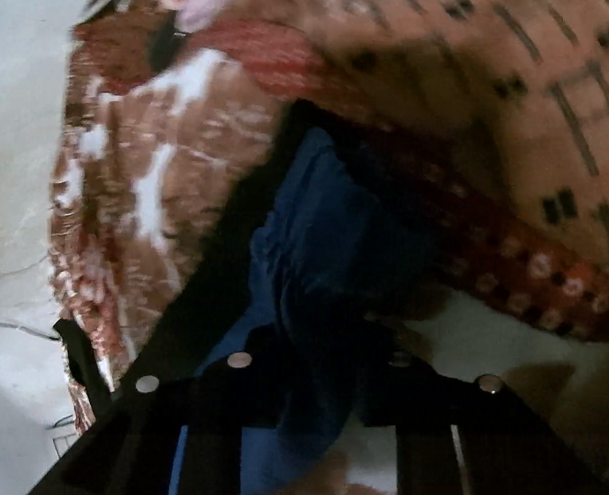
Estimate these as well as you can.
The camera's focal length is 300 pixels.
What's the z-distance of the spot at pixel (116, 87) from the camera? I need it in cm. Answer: 39.6 centimetres
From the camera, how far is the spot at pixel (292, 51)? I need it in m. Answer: 0.186 metres
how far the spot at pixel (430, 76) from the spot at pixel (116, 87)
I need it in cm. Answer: 51.6 centimetres
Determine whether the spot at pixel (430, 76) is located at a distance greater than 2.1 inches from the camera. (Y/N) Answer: Y
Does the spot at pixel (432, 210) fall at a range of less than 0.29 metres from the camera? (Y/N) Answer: Y
